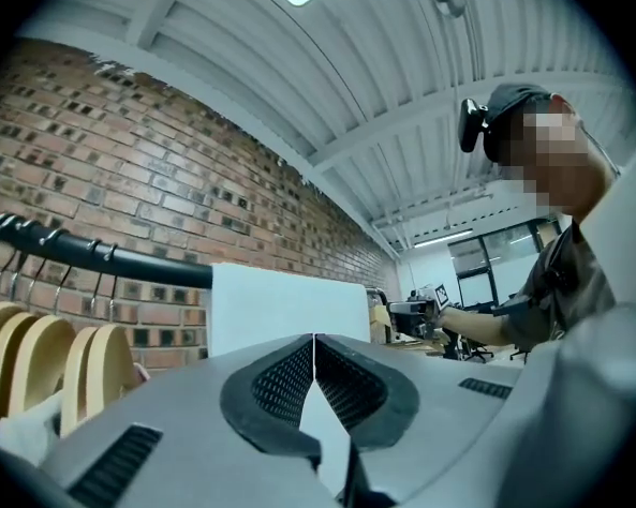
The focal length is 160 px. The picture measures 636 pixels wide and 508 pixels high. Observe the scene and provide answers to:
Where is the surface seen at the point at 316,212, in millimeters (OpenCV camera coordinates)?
(-7, -314, 1208)

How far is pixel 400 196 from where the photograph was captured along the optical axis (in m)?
2.24

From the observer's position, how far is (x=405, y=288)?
11.973ft

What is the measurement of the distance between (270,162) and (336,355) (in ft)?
3.51

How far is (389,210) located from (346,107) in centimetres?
179.5

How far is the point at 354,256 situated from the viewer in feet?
5.39

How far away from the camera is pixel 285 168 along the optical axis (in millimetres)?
1017

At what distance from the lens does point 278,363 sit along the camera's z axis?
71 mm

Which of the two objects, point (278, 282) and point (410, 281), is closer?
point (278, 282)

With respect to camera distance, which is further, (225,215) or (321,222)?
(321,222)

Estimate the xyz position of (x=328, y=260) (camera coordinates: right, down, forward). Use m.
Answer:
(0.079, 0.051, 1.182)

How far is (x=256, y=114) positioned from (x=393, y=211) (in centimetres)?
235.0

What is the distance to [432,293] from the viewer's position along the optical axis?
371 mm

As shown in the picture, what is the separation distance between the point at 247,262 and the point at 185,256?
240mm

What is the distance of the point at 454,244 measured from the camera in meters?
3.39

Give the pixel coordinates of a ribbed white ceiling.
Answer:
(293, 59)

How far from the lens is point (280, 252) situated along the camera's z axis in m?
0.80

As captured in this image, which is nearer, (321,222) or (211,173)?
(211,173)
